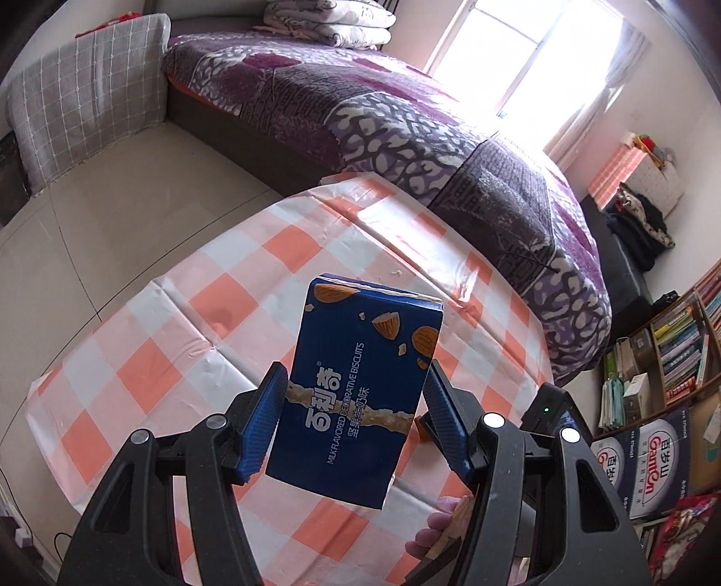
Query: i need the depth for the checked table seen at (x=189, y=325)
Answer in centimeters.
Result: Around 24.1 cm.
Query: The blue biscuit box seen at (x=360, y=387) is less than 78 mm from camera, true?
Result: Nope.
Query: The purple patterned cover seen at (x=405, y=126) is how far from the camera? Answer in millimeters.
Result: Around 495 mm.
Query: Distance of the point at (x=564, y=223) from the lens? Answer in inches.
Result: Around 22.6 in.
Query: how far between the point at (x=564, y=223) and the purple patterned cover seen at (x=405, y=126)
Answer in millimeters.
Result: Around 492 mm.
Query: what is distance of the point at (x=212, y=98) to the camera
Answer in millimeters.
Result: Around 585 mm.
